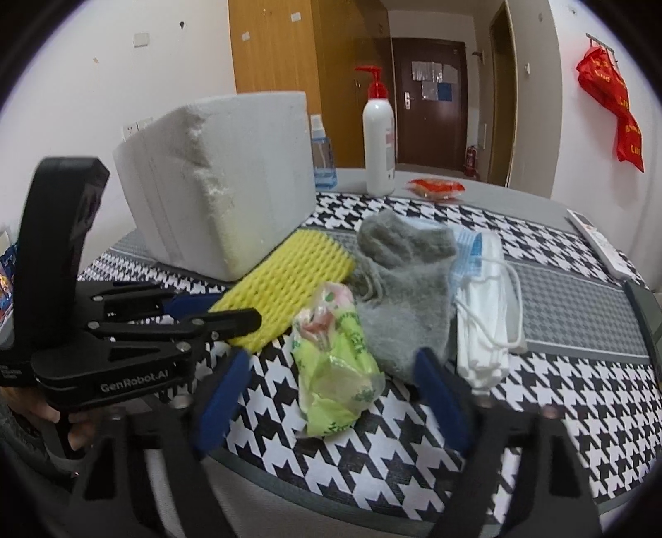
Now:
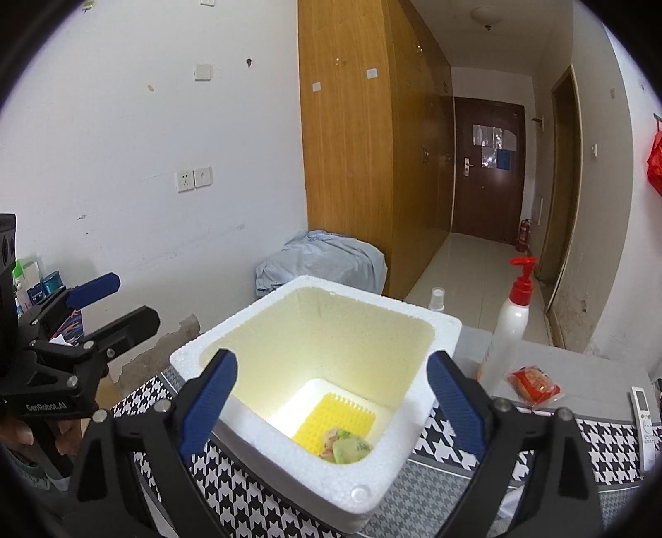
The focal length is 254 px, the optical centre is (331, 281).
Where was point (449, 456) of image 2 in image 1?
[340, 225]
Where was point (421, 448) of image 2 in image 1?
[312, 223]
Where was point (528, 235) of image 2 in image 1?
[475, 160]
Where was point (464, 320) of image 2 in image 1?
hidden
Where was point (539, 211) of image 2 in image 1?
[484, 136]
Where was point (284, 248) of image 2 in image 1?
hidden
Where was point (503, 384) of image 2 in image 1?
[401, 191]
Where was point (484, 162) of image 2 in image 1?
[425, 95]
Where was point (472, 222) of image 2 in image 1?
[418, 153]
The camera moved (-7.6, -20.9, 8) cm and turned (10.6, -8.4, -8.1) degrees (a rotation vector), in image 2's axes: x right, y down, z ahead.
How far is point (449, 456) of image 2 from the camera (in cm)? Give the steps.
Same point in image 1: (340, 225)
Lens distortion: too large to triangulate
Depth ~ 21.8 cm
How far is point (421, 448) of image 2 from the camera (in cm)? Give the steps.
Same point in image 1: (312, 223)
Lens distortion: too large to triangulate
Depth ~ 23.6 cm
